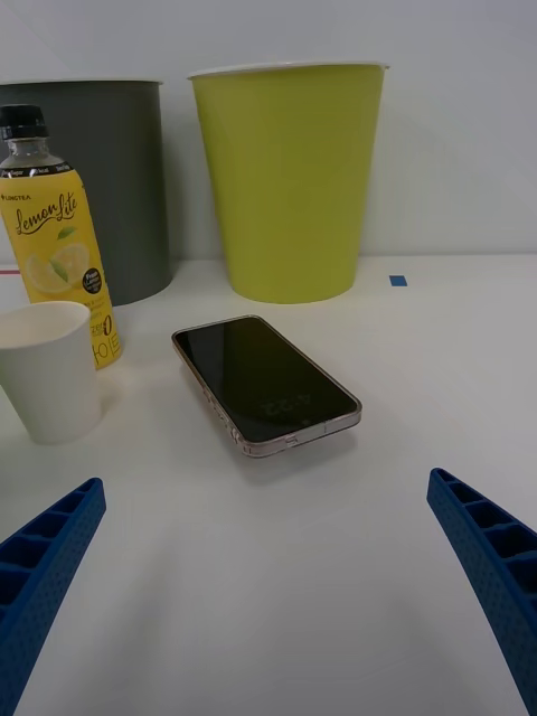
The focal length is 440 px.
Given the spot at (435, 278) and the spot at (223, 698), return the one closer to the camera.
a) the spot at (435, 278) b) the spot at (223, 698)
b

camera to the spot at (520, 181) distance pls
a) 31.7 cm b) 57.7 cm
b

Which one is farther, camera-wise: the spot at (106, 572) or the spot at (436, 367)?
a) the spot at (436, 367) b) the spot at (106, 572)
a

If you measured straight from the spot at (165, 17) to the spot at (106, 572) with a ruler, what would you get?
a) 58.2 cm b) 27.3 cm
a

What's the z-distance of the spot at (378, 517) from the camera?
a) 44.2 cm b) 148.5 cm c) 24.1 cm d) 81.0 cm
c

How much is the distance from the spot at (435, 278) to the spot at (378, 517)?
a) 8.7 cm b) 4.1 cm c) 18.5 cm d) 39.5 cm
d

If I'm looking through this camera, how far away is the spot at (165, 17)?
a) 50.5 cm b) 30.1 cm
a

